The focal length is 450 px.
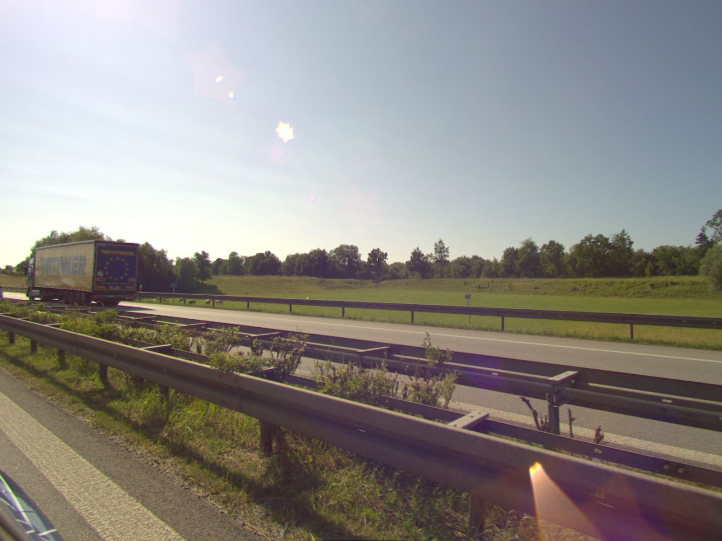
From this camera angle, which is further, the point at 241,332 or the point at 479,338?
the point at 241,332

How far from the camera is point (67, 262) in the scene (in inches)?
1226

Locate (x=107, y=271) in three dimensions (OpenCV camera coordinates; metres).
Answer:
(-14.61, 0.04, 26.19)

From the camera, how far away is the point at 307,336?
12980mm

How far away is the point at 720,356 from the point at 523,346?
418 centimetres

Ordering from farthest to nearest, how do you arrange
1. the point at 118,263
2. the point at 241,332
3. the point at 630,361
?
the point at 118,263 → the point at 241,332 → the point at 630,361

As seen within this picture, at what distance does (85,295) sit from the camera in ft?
94.0

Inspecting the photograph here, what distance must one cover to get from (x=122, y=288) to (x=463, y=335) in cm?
2157

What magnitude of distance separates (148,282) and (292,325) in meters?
15.1

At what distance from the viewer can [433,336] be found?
44.0 ft

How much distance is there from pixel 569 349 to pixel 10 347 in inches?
476

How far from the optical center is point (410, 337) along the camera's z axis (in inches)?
516

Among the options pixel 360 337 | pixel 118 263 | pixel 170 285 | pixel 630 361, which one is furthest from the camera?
pixel 170 285

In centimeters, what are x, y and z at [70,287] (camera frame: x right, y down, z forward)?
(-1924, 108, 3014)

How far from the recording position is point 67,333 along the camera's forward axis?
36.2 feet

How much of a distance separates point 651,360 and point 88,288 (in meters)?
29.5

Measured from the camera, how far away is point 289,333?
1368 cm

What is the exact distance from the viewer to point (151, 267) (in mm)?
28027

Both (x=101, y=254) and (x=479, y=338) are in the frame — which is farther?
(x=101, y=254)

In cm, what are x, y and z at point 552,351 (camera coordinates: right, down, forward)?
(441, 183, 1031)

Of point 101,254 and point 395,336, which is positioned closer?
point 395,336

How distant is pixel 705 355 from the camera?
10.1 meters

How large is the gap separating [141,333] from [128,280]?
16.1 meters
